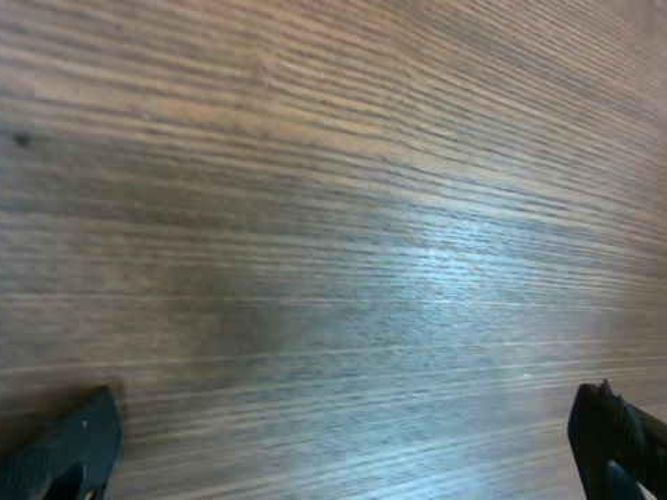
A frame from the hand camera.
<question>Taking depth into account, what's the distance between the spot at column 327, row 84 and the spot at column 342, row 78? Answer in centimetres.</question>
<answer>0.5 cm</answer>
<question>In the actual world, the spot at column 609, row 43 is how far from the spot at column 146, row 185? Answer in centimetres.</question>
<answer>18.3 cm</answer>
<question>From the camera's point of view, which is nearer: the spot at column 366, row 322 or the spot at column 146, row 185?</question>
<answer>the spot at column 146, row 185</answer>
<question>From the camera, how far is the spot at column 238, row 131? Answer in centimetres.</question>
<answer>11.0 cm</answer>
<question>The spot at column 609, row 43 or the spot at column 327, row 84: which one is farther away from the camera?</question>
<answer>the spot at column 609, row 43</answer>
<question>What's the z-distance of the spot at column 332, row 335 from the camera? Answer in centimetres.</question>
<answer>12.8 cm</answer>
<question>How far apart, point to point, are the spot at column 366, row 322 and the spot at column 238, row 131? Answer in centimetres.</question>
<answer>6.4 cm</answer>
